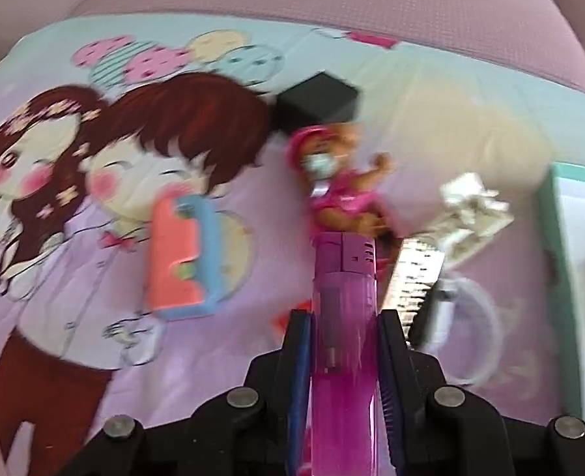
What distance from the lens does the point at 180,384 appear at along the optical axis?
19.0cm

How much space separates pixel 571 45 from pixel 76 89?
1.902 ft

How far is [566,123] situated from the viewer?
0.28m

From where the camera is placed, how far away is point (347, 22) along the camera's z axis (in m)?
0.38

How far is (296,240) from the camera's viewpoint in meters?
0.23

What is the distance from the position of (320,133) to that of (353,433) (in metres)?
0.17

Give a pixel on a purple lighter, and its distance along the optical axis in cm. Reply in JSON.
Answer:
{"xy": [344, 345], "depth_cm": 11.4}

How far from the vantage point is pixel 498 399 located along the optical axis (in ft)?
0.58

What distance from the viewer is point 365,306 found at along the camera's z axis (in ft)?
0.39

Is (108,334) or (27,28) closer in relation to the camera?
(108,334)

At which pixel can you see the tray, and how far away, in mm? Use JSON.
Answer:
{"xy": [556, 241], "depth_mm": 199}

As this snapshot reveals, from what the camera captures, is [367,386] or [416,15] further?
[416,15]

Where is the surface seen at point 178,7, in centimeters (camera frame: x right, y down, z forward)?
(-14.7, -27.6, 41.7)

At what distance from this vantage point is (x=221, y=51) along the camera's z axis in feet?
1.08

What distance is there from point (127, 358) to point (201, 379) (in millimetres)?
44

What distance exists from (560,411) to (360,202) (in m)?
0.16

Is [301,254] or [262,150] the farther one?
[262,150]

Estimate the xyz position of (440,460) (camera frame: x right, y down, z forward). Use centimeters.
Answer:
(2.7, 4.3, 6.5)

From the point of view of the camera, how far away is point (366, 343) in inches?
4.49
